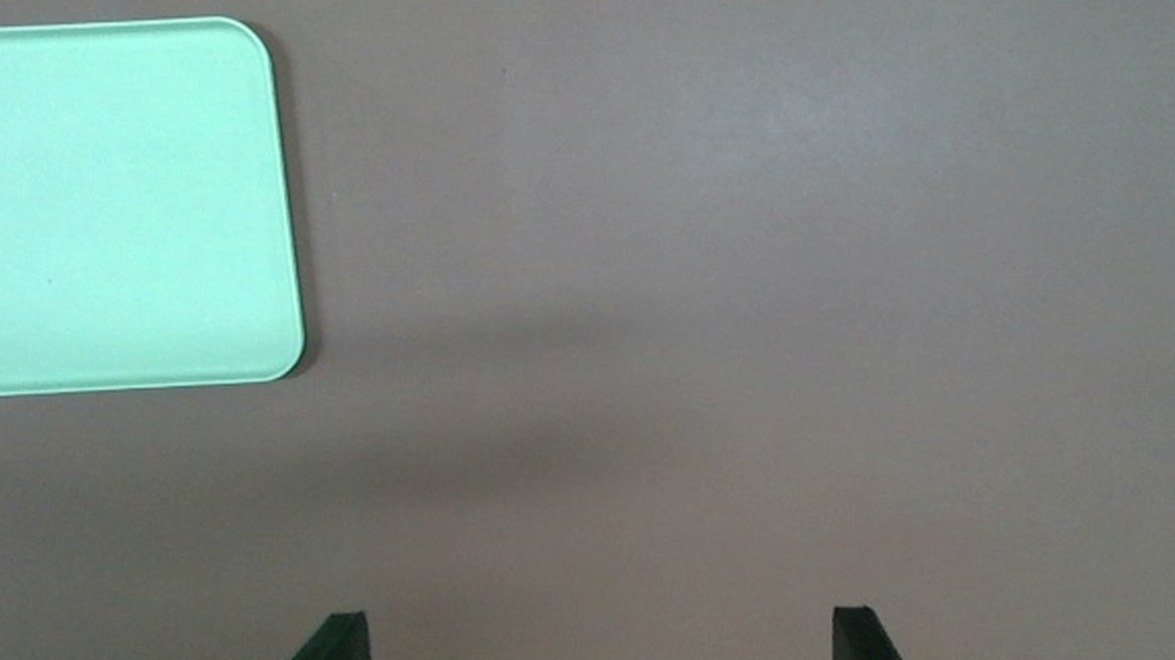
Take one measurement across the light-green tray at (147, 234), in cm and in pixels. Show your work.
Actual size ≈ 26.6 cm
Edge pixels: (134, 23), (153, 384)
Size in pixels = √((153 − 134)² + (384 − 23)²) = 361 px
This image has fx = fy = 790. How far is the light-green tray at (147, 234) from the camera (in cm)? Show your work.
Depth = focal length × actual size ÷ size in pixels = 790 × 26.6 ÷ 361 = 58.2 cm
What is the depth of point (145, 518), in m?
0.622
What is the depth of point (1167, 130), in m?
0.574
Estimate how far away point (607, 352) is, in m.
0.601
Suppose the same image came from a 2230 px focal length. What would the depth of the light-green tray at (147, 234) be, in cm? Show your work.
Depth = focal length × actual size ÷ size in pixels = 2230 × 26.6 ÷ 361 = 164.3 cm
